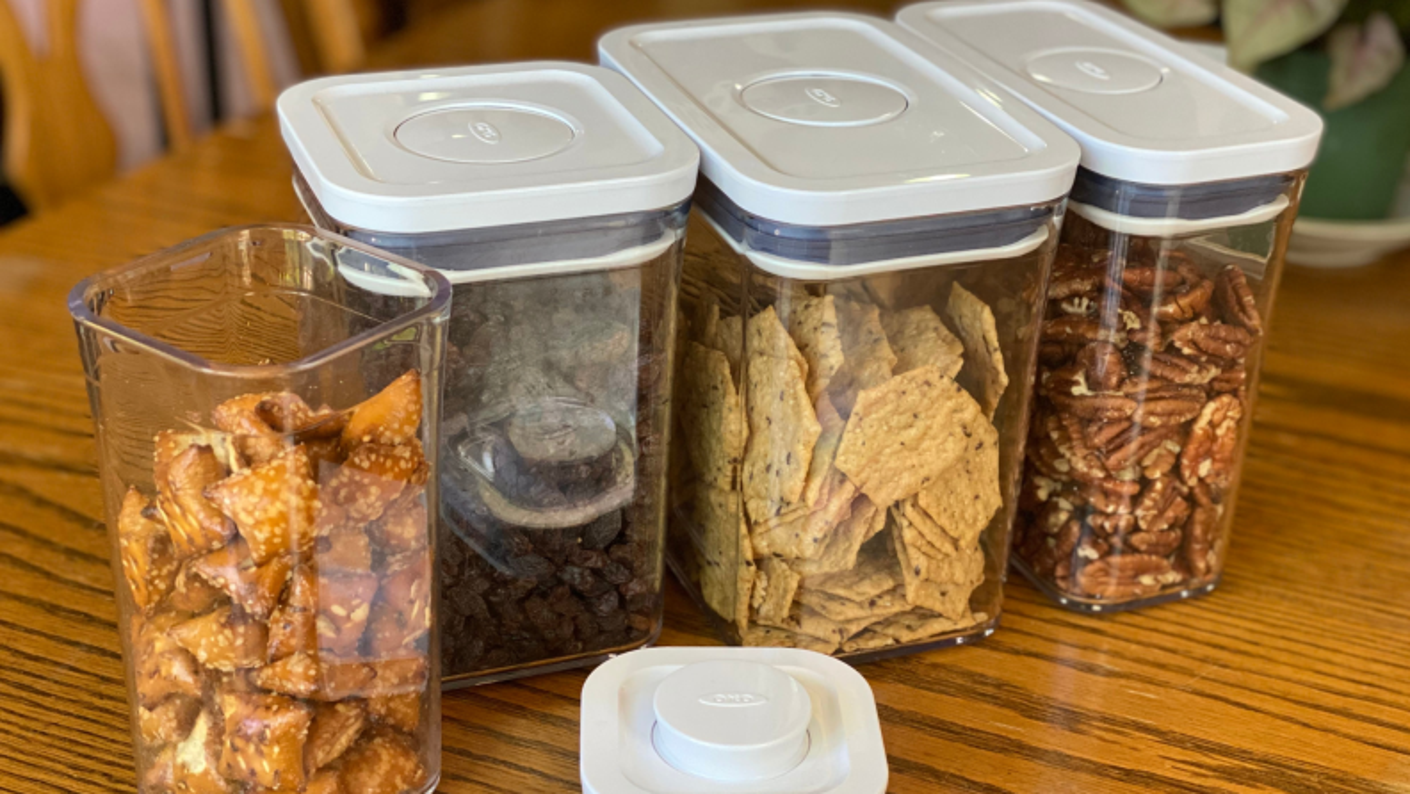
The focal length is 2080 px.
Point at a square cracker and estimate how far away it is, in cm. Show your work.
Location: (777, 435)
Edge pixels: (771, 310), (771, 517)
Apparent size = 517 − 310 = 207 px
True size ≈ 5.7 cm
Depth = focal length × true size ÷ apparent size = 2080 × 5.7 ÷ 207 = 57.3 cm
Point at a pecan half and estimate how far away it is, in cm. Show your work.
Location: (1126, 575)
Edge pixels: (1077, 581), (1177, 574)
Apparent size = √((1177 − 1077)² + (581 − 574)²) = 100 px
True size ≈ 3.1 cm
Depth = focal length × true size ÷ apparent size = 2080 × 3.1 ÷ 100 = 64.5 cm
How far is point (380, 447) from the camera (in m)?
0.515
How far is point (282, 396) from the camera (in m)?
0.499
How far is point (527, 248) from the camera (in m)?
0.543
